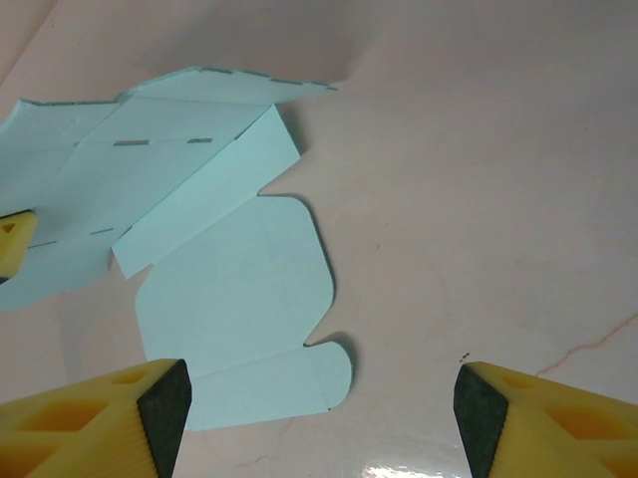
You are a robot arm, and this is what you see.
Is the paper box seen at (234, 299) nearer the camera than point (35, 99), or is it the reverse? paper box seen at (234, 299)
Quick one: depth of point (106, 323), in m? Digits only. 0.398
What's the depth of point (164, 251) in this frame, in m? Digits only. 0.323
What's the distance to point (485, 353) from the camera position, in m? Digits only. 0.175
